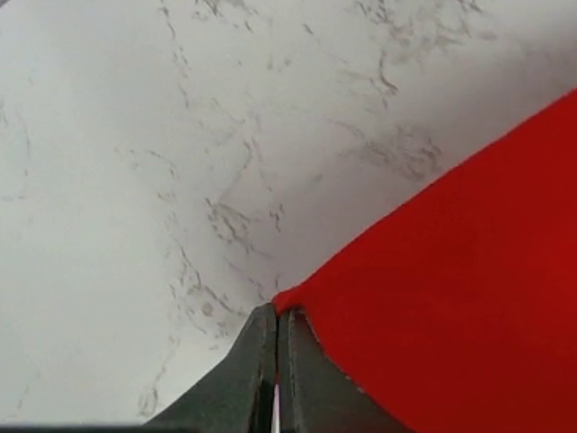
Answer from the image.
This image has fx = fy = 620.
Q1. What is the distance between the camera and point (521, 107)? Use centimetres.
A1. approx. 19.9 cm

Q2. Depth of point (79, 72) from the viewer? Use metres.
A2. approx. 0.230 m

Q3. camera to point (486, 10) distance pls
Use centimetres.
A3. approx. 20.1 cm

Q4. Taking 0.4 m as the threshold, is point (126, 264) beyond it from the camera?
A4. no

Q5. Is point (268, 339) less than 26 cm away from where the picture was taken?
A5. yes

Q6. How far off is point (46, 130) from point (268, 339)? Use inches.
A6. approx. 6.1 in

